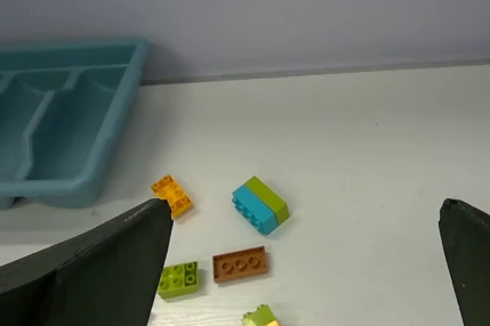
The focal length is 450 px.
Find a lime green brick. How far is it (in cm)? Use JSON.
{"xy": [256, 187], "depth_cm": 57.1}
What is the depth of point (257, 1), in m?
0.68
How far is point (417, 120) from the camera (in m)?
0.66
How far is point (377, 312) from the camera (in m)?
0.48
